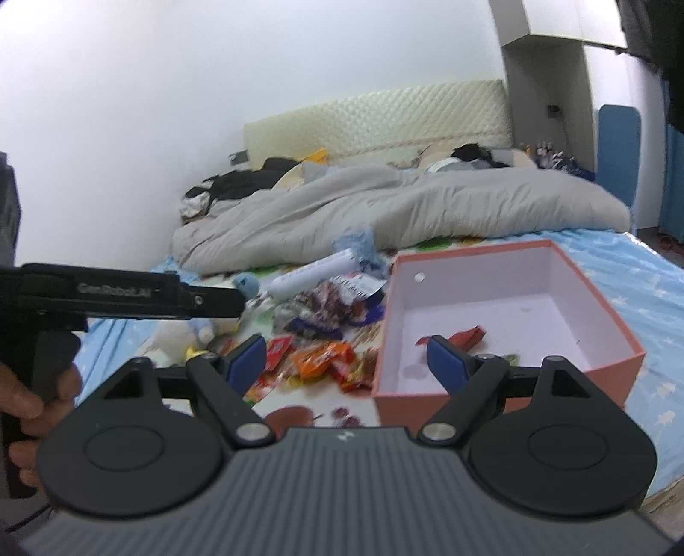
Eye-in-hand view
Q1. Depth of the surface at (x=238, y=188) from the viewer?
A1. 1.623 metres.

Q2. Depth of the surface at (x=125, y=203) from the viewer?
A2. 1.450 metres.

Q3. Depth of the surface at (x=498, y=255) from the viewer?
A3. 0.535 metres.

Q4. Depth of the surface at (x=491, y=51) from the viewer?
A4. 1.591 metres.

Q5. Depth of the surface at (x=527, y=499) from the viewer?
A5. 0.034 metres.

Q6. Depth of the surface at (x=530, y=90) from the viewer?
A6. 1.599 metres.

